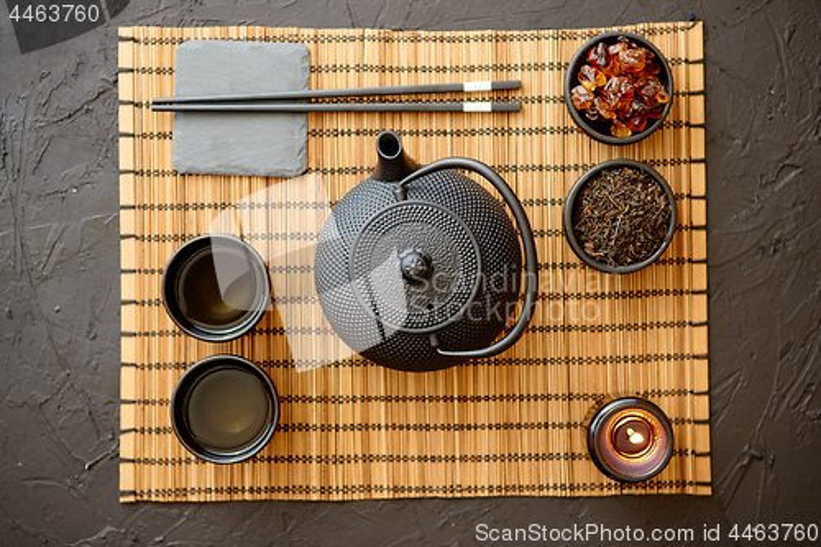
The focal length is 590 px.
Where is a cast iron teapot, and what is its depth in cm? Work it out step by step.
Position in the image: (424, 263)
Opposite edges: (366, 179), (490, 355)
Size in pixels = √((490 - 366)² + (355 - 179)²) = 215 px
Real size ≈ 11.4 cm
Distance from the camera = focal length × real size / size in pixels = 590 × 11.4 / 215 = 31.3 cm
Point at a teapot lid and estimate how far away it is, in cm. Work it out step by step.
Position in the image: (416, 266)
Opposite edges: (375, 216), (457, 319)
Size in pixels = √((457 - 375)² + (319 - 216)²) = 132 px
Real size ≈ 6.8 cm
Distance from the camera = focal length × real size / size in pixels = 590 × 6.8 / 132 = 30.4 cm
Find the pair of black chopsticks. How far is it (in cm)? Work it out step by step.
Position in the image: (342, 107)
Opposite edges: (151, 104), (519, 104)
Size in pixels = 519 - 151 = 368 px
Real size ≈ 24.7 cm
Distance from the camera = focal length × real size / size in pixels = 590 × 24.7 / 368 = 39.6 cm
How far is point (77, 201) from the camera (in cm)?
41.4
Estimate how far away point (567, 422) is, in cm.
40.1
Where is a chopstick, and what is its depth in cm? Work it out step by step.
Position in the image: (352, 91)
Opposite edges: (155, 101), (519, 84)
Size in pixels = √((519 - 155)² + (101 - 84)²) = 364 px
Real size ≈ 24.5 cm
Distance from the camera = focal length × real size / size in pixels = 590 × 24.5 / 364 = 39.7 cm
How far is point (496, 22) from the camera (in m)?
0.406
